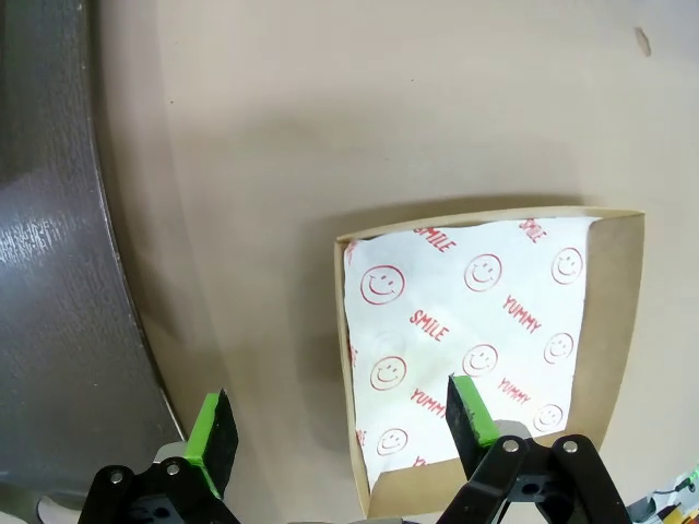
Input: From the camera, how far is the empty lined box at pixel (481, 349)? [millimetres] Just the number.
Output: 180
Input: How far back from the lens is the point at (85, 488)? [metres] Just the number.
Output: 0.20
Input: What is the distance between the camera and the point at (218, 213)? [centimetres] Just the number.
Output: 16
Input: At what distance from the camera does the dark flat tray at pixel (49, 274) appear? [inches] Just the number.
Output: 6
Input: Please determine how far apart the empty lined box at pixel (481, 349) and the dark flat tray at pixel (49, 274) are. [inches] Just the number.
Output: 8
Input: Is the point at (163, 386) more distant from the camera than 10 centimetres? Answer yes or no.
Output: yes
